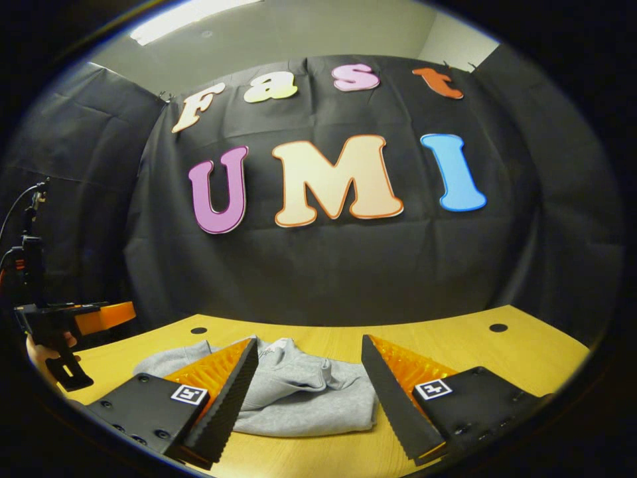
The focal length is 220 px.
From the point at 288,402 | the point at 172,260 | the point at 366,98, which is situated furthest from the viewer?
the point at 172,260

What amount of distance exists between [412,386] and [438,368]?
2.1 cm

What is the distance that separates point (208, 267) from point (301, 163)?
495 mm

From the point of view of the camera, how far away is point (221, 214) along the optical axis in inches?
25.43

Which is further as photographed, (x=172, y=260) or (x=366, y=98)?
(x=172, y=260)

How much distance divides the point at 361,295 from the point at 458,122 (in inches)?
30.19

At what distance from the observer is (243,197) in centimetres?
63.1

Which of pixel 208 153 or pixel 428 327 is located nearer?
pixel 428 327

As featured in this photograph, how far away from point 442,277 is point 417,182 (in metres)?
0.321

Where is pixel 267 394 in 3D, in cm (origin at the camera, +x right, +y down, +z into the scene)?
(-7.2, 25.7, 22.8)

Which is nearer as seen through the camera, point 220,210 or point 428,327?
point 428,327

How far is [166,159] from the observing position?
2.263 feet

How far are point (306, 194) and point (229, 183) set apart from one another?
0.269 m

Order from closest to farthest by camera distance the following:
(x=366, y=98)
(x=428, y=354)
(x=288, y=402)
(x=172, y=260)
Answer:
(x=288, y=402) < (x=428, y=354) < (x=366, y=98) < (x=172, y=260)

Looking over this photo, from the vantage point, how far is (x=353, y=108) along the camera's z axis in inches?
23.38

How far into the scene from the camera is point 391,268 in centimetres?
57.0

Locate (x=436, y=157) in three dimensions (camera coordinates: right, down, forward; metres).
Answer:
(0.368, -0.288, 0.548)

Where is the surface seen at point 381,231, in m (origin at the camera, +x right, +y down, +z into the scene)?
(0.174, -0.024, 0.575)

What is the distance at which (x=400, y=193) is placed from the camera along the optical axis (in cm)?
56.8

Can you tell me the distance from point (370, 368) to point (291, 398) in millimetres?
252

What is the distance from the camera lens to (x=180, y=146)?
0.687 metres

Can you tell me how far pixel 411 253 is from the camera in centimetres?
56.1

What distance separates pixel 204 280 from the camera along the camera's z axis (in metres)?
0.664
